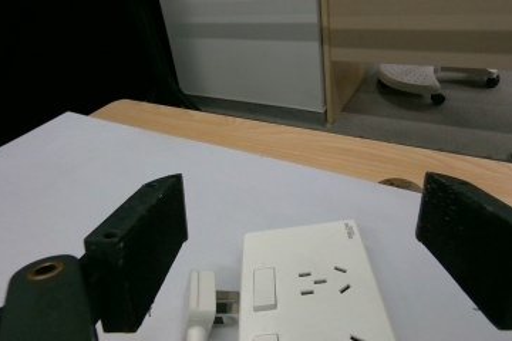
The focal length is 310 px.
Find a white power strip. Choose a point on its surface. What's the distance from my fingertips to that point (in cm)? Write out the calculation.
Where the fingertips would meet: pixel (299, 188), depth ≈ 11.2 cm
White power strip: pixel (310, 294), depth ≈ 18.9 cm
Ahead = object depth - fingertip depth = 18.9 - 11.2 = 7.7 cm
Right of the fingertips ≈ 1.3 cm
Down from the fingertips ≈ 7.0 cm
Distance = sqrt(ahead^2 + right^2 + down^2) = sqrt(7.7^2 + 1.3^2 + 7.0^2) = 10.5 cm
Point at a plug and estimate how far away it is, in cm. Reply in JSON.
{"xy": [212, 304], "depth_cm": 18.5}
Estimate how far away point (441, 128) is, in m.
1.43
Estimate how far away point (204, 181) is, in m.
0.33
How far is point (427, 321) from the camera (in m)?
0.19
